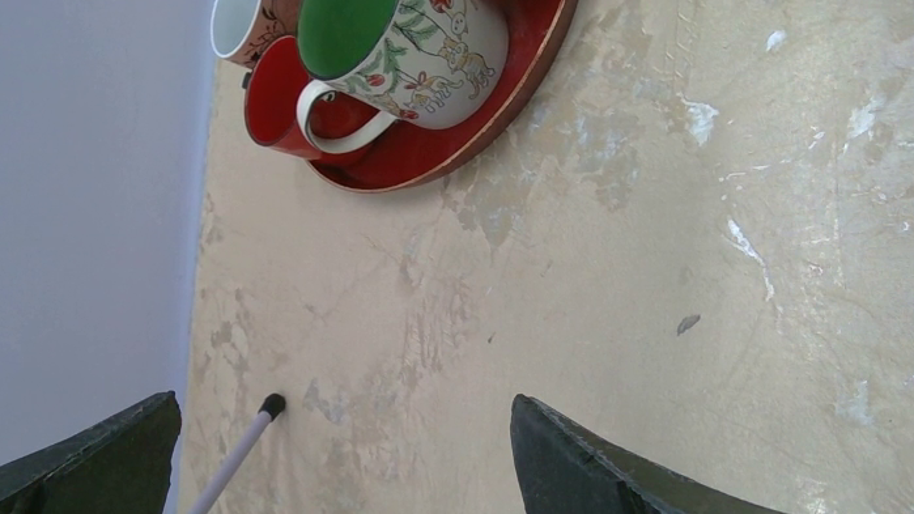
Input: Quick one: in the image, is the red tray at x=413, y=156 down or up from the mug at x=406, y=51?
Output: down
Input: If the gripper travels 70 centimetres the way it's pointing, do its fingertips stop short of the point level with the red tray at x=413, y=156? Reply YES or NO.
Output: NO
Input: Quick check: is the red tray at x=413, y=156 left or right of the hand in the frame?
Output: right
